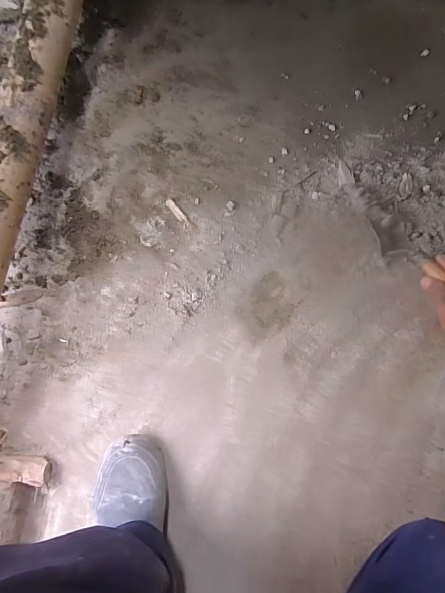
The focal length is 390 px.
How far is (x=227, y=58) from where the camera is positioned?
63.6 centimetres

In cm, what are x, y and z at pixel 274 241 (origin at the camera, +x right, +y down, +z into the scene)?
(8.1, -8.7, 61.2)

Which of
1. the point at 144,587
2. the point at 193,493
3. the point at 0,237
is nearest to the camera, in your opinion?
the point at 144,587

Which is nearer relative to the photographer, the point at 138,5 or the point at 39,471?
the point at 39,471

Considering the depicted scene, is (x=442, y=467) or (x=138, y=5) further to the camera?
(x=138, y=5)

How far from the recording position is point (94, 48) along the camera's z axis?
648 mm

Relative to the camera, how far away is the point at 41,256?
0.619m

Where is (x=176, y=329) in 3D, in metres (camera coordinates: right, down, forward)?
(-0.072, 0.051, 0.604)

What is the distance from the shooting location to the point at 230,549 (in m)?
0.573

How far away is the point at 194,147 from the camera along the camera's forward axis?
630 millimetres

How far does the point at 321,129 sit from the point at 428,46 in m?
0.223

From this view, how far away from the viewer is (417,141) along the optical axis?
2.022ft

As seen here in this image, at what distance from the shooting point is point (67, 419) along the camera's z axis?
597 millimetres

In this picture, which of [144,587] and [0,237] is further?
[0,237]

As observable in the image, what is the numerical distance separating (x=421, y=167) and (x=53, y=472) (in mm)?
737

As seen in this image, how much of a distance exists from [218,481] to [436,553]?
312mm

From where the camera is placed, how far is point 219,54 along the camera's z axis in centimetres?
63.6

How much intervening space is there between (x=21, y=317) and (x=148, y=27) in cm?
53.1

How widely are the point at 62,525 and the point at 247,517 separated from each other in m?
0.277

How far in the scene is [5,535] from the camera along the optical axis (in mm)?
569

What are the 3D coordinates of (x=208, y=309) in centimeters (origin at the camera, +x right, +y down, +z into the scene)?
(-2.2, 2.0, 60.5)

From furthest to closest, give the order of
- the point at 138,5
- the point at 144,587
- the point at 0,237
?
the point at 138,5
the point at 0,237
the point at 144,587

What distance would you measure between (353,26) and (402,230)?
35.1 centimetres
